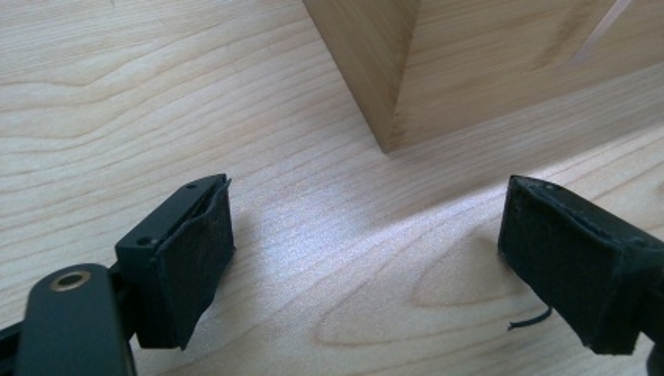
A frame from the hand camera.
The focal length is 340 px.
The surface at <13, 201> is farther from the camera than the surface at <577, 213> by 3.8 centimeters.
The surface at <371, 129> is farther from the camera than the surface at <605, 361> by 3.4 centimeters.
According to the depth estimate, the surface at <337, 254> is 9.9 centimeters from the camera.
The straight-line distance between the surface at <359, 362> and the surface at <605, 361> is 6.0 centimeters.
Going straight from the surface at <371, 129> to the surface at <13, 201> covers 11.8 centimeters.
